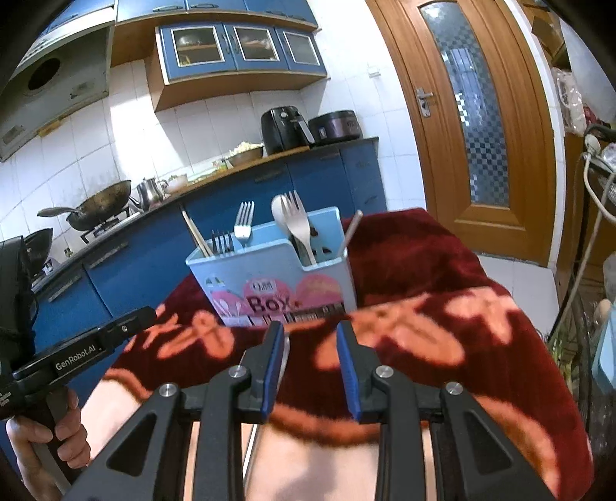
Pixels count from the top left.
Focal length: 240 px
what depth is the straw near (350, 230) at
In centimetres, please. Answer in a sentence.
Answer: The distance between the lens and the straw near (350, 230) is 20.8 cm.
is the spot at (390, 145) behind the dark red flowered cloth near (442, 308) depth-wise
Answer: Yep
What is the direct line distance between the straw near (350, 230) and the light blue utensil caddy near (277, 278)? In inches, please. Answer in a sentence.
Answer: The straight-line distance between the straw near (350, 230) and the light blue utensil caddy near (277, 278) is 3.7 in.
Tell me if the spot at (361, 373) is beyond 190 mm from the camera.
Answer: Nope
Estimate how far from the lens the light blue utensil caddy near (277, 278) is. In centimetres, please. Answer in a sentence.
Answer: The camera sees the light blue utensil caddy near (277, 278) at a depth of 24.9 cm.
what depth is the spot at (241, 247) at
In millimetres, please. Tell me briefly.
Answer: The spot at (241, 247) sits 307 mm from the camera.
